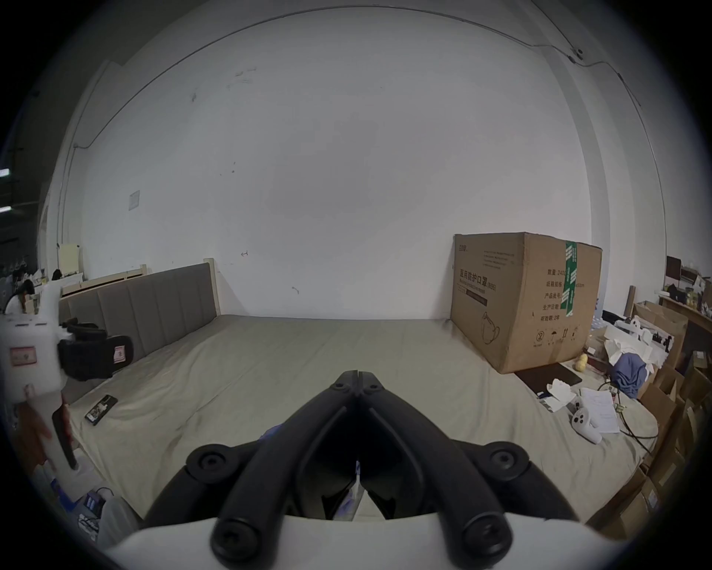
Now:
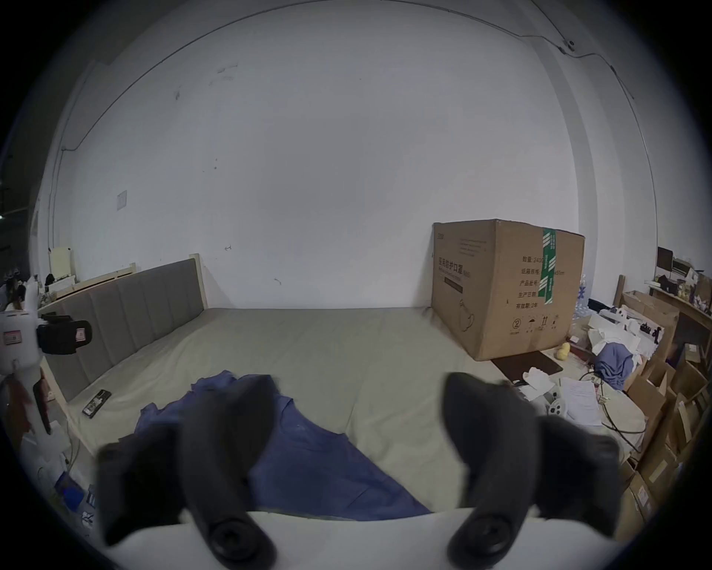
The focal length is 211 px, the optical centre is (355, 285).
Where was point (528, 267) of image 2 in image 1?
[553, 280]
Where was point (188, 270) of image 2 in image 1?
[202, 274]
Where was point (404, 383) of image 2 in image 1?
[433, 396]
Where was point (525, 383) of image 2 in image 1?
[549, 394]
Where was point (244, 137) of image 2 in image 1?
[264, 141]
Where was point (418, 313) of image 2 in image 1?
[439, 325]
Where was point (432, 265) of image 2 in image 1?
[453, 277]
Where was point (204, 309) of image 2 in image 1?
[217, 315]
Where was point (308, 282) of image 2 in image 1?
[327, 291]
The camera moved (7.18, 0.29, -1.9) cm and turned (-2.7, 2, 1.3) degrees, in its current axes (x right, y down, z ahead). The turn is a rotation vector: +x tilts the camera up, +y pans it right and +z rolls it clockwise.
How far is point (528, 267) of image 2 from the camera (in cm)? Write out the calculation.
In image 1: (553, 280)
Lens distortion: too large to triangulate
Depth ~ 55.8 cm
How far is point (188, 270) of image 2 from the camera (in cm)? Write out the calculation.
In image 1: (202, 274)
Lens distortion: too large to triangulate
Depth ~ 106.7 cm
